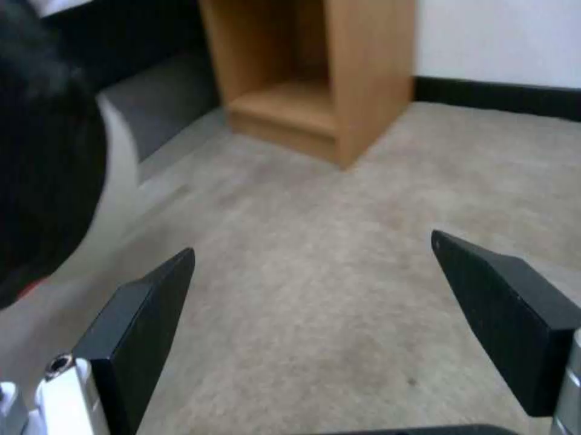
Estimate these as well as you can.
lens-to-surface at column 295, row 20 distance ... 0.93 m
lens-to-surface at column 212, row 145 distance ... 0.83 m
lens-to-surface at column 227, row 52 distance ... 0.79 m
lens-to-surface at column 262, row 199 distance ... 0.60 m
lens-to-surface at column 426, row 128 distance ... 0.68 m
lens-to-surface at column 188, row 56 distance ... 0.91 m
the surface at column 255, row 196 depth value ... 0.61 m
